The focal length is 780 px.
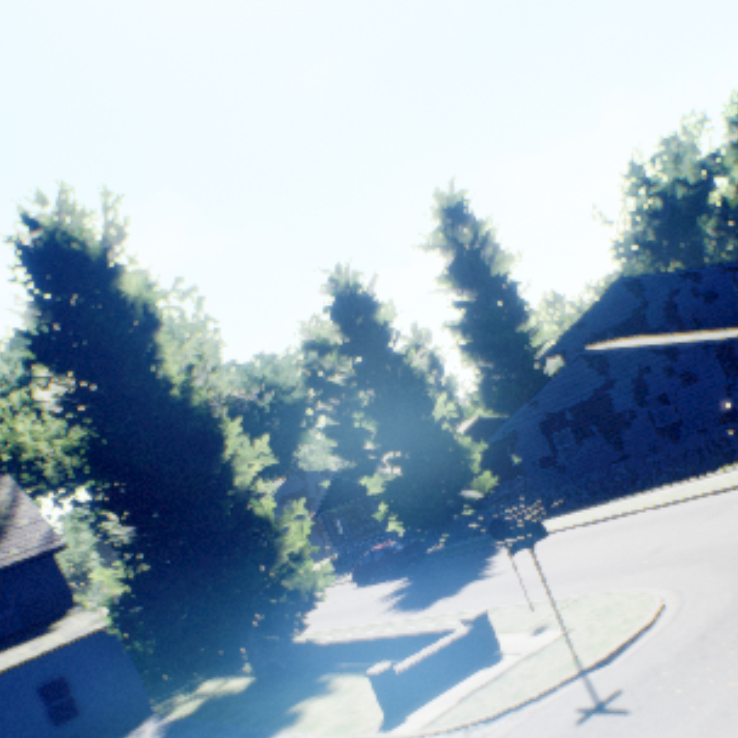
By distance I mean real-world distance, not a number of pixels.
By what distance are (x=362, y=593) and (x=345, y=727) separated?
2133cm

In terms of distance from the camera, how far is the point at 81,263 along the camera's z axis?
2376 cm

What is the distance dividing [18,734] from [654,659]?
20.8 m

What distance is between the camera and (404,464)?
40.7m

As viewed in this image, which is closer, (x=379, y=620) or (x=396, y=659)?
(x=396, y=659)

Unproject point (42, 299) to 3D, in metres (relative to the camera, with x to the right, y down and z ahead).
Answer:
(-9.47, -1.75, 23.92)

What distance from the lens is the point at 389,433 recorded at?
1581 inches

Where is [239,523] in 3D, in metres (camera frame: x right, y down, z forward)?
(-3.84, 4.69, 22.78)

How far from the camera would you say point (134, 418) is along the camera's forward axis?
22.7 metres

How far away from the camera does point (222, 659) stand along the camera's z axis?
21.3 metres

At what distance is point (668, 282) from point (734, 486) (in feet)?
77.9

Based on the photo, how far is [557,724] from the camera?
398 inches

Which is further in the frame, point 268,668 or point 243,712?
point 268,668

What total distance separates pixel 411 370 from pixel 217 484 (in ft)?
63.2

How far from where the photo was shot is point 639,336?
44739mm

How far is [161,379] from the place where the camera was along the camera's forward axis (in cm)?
2310

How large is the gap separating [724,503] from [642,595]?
8185mm

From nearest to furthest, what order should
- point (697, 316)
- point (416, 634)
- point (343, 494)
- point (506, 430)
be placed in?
1. point (416, 634)
2. point (506, 430)
3. point (697, 316)
4. point (343, 494)

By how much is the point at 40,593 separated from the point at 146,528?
36.7 ft

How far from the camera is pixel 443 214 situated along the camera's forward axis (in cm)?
6771

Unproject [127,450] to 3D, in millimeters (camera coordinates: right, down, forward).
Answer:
(-7033, 2538, 22966)

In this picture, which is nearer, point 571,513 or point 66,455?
point 571,513

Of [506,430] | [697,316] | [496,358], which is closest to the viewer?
[506,430]
